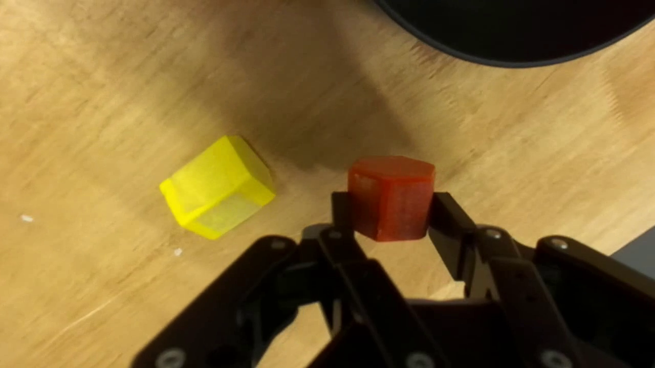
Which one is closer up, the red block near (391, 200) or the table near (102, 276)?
The red block.

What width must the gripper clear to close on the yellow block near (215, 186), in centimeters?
Approximately 5.1 centimeters.

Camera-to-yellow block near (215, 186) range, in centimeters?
Approximately 16.9 centimeters.

